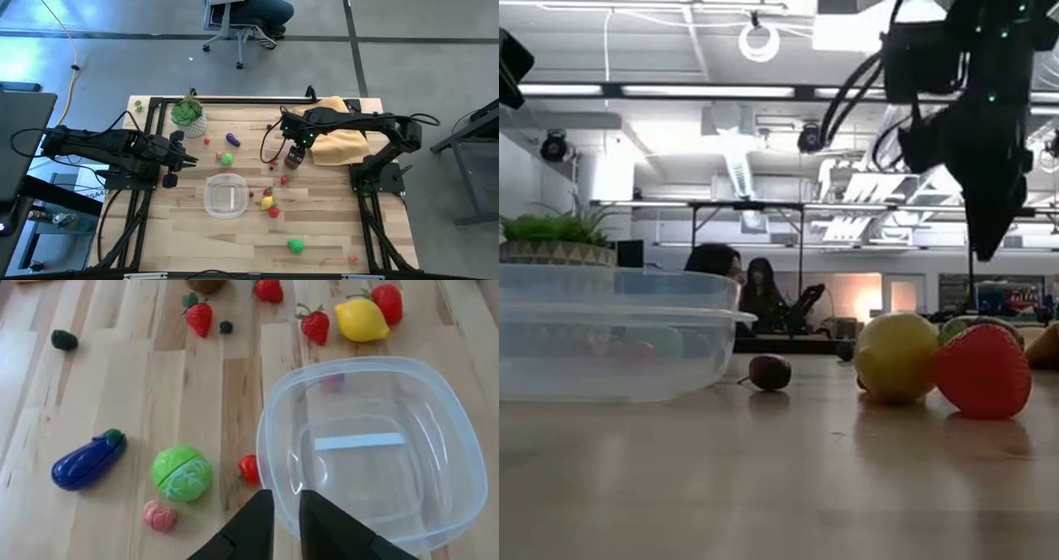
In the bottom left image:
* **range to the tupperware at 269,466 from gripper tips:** 0.214 metres.
